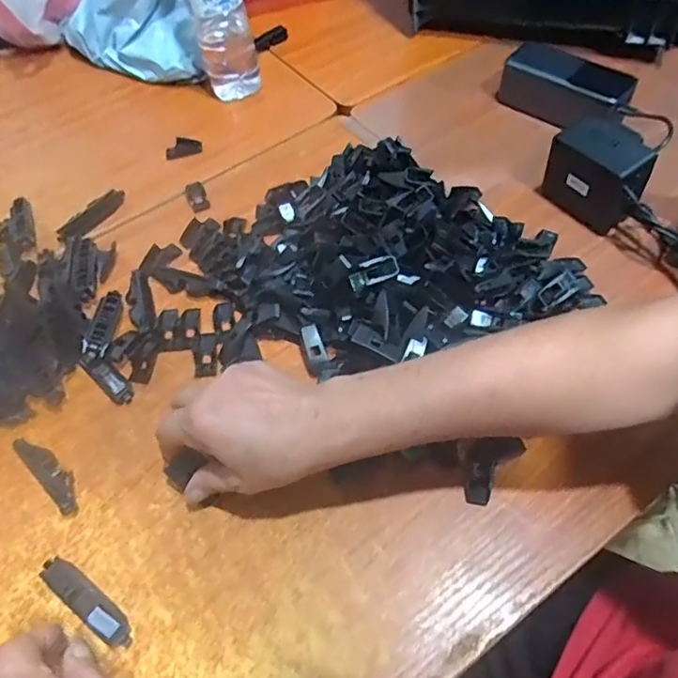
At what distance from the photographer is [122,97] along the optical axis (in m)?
0.716

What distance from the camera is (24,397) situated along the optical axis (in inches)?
18.43

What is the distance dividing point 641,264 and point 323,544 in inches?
14.53

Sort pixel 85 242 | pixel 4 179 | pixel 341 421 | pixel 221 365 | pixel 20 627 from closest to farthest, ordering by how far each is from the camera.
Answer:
pixel 341 421
pixel 20 627
pixel 221 365
pixel 85 242
pixel 4 179

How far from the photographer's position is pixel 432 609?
0.364m

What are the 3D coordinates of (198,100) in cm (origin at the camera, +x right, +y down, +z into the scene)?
(-17.2, -29.2, 69.3)

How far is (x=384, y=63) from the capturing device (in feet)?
2.300

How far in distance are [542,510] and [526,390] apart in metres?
0.122

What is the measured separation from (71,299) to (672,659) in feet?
1.692

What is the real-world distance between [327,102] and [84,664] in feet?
1.962

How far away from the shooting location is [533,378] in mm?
321

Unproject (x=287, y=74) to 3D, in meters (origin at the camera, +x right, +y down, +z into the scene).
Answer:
(-0.065, -0.336, 0.718)

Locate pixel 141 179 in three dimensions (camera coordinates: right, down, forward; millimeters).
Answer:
(-217, -175, 620)

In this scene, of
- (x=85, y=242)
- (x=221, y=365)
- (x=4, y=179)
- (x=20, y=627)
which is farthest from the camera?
(x=4, y=179)

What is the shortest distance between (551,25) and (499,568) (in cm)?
64.3

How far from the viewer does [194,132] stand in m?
0.656

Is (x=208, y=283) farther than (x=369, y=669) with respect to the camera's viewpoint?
Yes

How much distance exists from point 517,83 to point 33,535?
24.98 inches

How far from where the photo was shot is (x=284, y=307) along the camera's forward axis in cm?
48.7

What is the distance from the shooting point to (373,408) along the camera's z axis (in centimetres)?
34.0

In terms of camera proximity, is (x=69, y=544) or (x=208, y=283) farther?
(x=208, y=283)

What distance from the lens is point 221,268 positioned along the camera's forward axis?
1.753ft
